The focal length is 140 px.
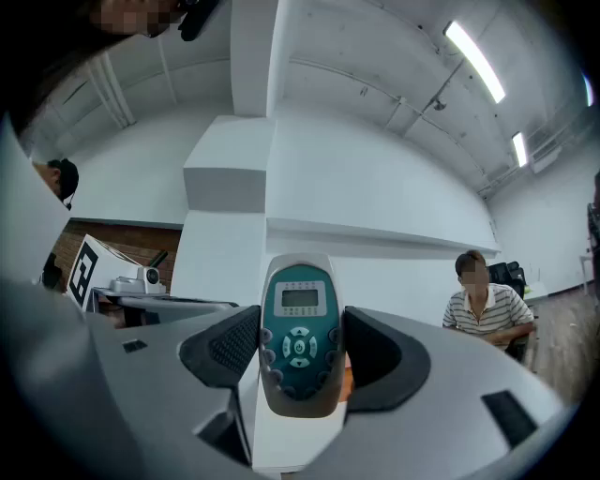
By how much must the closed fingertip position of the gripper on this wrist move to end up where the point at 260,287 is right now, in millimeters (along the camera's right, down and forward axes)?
(-178, 163, 482)

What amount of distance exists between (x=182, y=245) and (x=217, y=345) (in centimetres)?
72.6

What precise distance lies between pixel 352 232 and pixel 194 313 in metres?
0.905

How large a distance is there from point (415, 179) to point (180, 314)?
1779 mm

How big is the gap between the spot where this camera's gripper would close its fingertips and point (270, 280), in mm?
27

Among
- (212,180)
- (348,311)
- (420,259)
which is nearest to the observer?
(348,311)

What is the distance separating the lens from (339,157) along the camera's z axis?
98.8 centimetres

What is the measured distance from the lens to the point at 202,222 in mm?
610

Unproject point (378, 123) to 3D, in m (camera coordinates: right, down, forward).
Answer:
(0.983, -1.490, 1.405)

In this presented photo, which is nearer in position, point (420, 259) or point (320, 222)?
point (320, 222)

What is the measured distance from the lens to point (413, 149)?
4.715 ft

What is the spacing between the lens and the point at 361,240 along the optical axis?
3.187 ft

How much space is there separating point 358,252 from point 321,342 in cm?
92.4

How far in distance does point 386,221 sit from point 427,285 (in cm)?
74.1

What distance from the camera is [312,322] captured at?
0.097m

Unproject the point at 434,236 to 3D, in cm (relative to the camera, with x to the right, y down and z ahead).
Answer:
(112.5, -1.2, 94.7)

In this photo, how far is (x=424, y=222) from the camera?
0.966 metres

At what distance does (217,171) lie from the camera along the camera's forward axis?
0.547 meters

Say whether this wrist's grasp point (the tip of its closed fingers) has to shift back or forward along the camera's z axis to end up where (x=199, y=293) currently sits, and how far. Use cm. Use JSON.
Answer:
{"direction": "forward", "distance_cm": 39.8}

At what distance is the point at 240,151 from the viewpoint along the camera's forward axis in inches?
23.46

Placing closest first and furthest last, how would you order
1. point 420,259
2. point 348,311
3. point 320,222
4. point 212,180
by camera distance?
point 348,311, point 212,180, point 320,222, point 420,259

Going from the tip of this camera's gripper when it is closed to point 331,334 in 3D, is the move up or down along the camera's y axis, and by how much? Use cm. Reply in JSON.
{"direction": "down", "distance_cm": 1.9}

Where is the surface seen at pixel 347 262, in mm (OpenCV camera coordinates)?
(294, 163, 894)

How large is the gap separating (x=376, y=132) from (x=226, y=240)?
6.178 feet

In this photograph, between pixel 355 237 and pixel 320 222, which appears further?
pixel 355 237

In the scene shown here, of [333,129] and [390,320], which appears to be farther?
[333,129]

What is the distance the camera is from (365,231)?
867 millimetres
